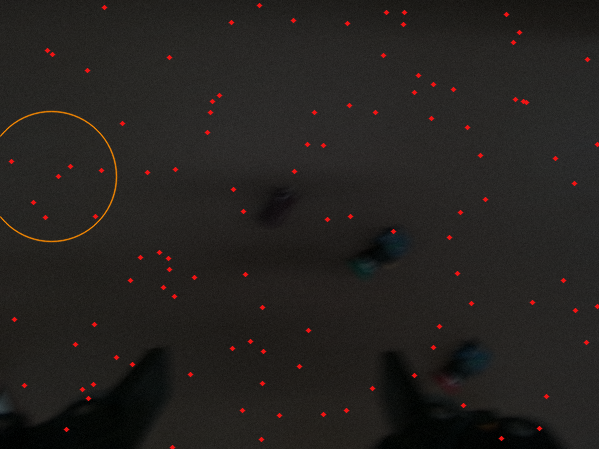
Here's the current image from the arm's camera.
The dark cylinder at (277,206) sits 31.0 cm from the gripper's fingertips.
